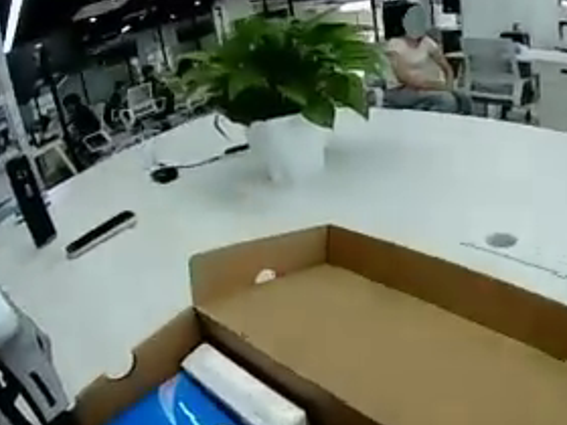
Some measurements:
<question>is the open shoe box at (460, 365) further away than 50 cm from cam
Reply YES or NO.</question>
<answer>NO.</answer>
<question>is point (464, 59) further away than 670 cm from cam
Reply YES or NO.</question>
<answer>NO.</answer>
<question>is point (446, 130) further away than 150 cm from cam
Reply YES or NO.</question>
<answer>NO.</answer>
